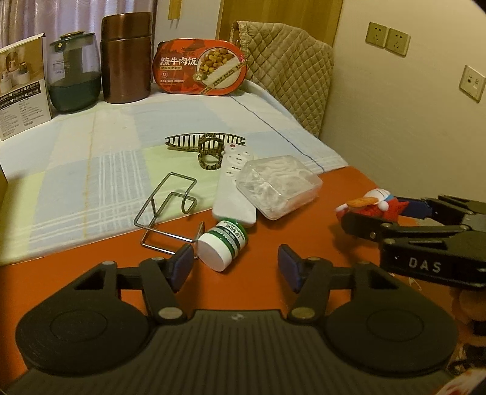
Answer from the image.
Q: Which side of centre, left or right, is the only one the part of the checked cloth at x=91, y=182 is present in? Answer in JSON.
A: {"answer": "left"}
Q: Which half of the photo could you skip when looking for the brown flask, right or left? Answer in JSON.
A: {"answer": "right"}
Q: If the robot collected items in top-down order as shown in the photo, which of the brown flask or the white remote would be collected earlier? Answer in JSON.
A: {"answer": "the brown flask"}
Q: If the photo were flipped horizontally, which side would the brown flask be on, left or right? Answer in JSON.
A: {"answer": "right"}
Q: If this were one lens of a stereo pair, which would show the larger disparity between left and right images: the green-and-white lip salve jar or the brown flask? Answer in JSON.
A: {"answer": "the green-and-white lip salve jar"}
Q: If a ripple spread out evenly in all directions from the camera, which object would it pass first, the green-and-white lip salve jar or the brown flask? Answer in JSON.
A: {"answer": "the green-and-white lip salve jar"}
